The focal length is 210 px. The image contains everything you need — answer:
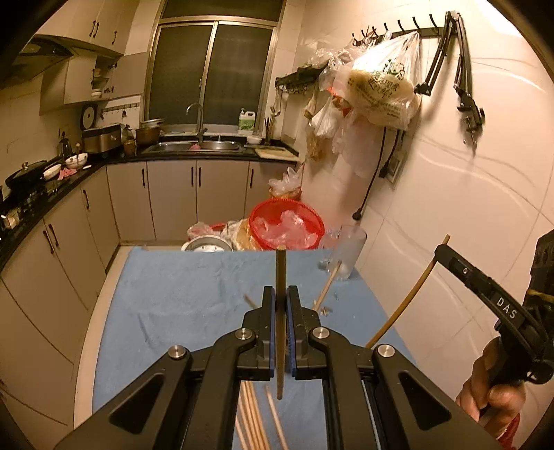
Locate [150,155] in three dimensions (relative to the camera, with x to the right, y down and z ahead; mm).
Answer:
(-863, -561, 1190)

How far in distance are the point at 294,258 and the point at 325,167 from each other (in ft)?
2.08

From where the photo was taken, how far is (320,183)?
44.27 inches

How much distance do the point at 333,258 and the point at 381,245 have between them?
23.1cm

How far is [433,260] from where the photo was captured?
16.3 cm

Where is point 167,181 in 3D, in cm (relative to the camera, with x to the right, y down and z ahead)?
(-76.4, -39.8, 131.5)

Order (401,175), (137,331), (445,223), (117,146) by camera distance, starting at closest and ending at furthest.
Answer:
(137,331) < (445,223) < (401,175) < (117,146)

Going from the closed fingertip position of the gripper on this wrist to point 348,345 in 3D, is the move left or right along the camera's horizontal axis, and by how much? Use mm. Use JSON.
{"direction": "right", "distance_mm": 28}

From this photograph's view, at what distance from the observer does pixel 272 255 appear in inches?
25.27

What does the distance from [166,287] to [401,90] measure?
2.642 ft

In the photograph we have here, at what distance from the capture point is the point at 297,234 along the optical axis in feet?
2.81

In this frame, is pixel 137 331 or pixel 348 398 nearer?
pixel 348 398

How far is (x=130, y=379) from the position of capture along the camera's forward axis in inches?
10.03

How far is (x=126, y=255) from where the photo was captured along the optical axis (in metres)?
1.44

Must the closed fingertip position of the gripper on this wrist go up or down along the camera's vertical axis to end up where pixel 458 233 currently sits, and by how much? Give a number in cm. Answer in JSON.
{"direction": "up", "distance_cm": 4.6}

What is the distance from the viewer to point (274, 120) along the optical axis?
66.37 inches

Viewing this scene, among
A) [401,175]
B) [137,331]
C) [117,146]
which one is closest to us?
[137,331]

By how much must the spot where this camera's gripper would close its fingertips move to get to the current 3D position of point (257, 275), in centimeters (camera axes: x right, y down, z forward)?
(-5.1, 6.4, 43.2)

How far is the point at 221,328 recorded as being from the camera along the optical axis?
40.8 centimetres

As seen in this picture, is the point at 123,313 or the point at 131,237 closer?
the point at 123,313

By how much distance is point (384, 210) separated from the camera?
2.171 ft

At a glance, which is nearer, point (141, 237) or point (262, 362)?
point (262, 362)

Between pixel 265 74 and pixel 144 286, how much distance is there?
1938 millimetres

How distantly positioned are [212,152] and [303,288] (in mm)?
1169

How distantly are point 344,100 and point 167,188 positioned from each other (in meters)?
1.26

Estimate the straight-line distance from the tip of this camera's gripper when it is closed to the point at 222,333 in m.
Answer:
0.33

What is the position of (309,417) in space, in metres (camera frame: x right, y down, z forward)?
(0.057, 0.319, 0.275)
